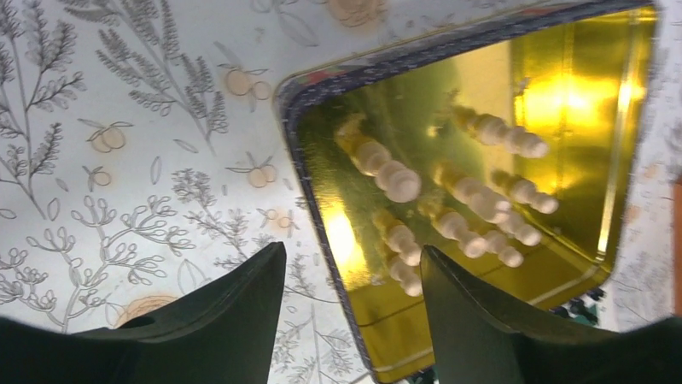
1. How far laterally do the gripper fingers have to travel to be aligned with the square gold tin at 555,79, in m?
0.115 metres to the right.
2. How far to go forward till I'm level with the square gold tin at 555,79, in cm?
10.9 centimetres.
